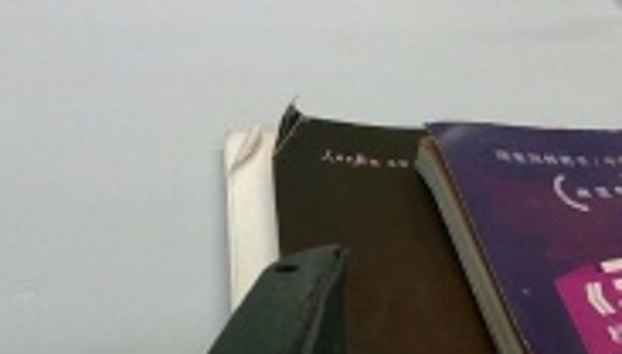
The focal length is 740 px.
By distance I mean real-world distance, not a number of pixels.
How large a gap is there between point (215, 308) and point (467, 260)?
62 mm

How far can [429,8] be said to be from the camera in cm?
30.5

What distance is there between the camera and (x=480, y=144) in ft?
0.667

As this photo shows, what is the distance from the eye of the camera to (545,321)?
0.512ft

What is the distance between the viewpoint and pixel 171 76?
0.830ft

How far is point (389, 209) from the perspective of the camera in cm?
20.2

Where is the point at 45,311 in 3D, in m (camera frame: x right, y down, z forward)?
(-0.058, 0.031, 0.177)

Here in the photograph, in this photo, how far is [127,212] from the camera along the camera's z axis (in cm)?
20.4

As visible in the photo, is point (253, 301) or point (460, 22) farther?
point (460, 22)

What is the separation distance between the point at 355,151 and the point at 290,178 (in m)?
0.022

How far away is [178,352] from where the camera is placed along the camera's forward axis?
170 mm

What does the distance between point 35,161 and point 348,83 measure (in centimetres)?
9.9

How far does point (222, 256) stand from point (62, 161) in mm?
56

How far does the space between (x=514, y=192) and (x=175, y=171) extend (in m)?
0.094

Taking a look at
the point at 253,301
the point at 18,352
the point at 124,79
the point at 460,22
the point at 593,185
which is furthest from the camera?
the point at 460,22

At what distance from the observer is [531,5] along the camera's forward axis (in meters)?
0.315

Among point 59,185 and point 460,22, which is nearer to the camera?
point 59,185

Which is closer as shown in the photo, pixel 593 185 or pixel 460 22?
pixel 593 185

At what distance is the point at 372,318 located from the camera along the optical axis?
173mm

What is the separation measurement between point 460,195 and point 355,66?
9.3cm

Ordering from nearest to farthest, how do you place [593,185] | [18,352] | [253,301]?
[253,301], [18,352], [593,185]

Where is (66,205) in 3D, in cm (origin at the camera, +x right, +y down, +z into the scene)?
(-6.1, 0.8, 20.4)

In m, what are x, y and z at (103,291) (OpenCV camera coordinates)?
(-0.047, 0.027, 0.182)
